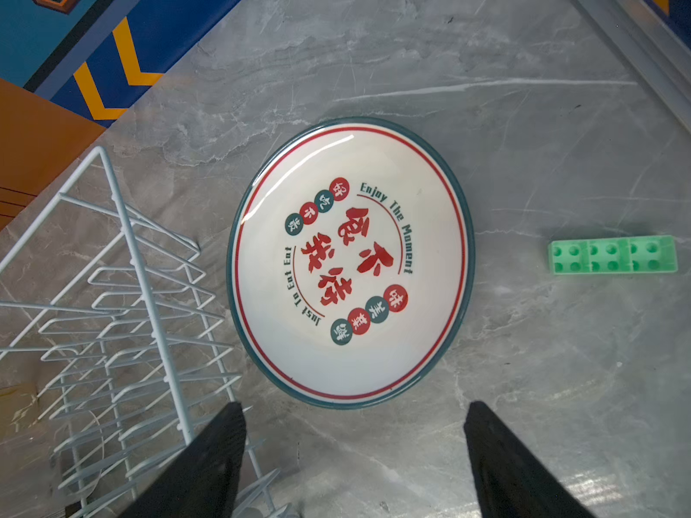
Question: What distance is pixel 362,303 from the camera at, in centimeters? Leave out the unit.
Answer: 22.1

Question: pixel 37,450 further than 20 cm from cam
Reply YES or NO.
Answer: YES

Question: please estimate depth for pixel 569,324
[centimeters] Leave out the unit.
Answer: 18.5

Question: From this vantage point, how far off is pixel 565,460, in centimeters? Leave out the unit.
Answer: 17.9

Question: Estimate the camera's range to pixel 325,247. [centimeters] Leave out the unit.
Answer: 23.9

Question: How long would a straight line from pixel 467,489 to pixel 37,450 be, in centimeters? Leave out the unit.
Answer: 38.9

